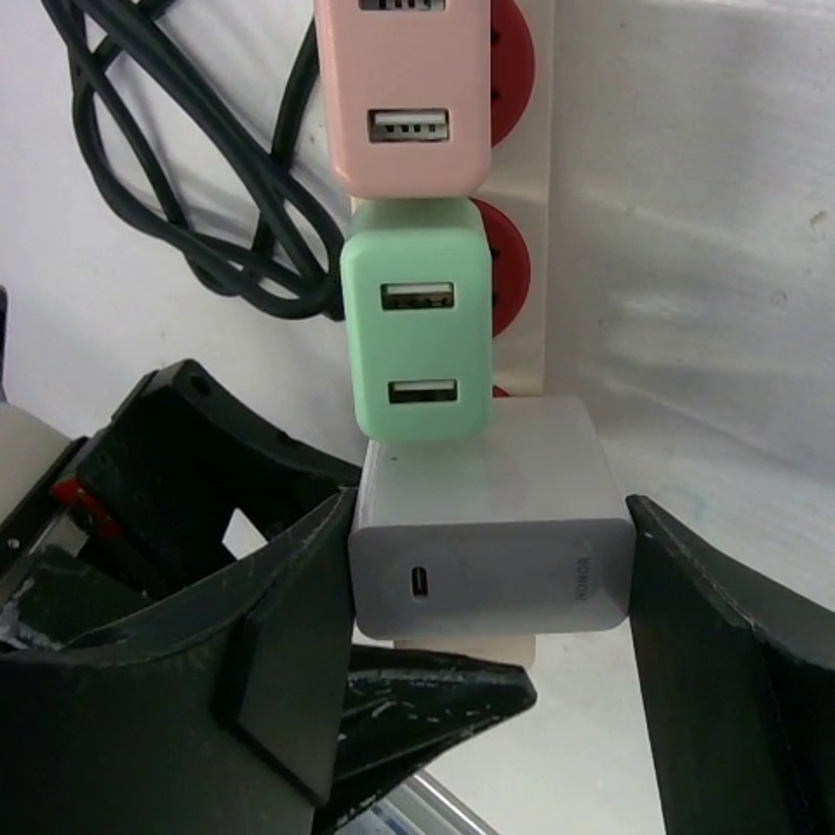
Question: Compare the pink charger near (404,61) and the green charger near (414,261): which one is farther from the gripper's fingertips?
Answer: The pink charger

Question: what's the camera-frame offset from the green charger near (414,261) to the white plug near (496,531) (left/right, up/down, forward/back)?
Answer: Right 14 mm, down 47 mm and forward 7 mm

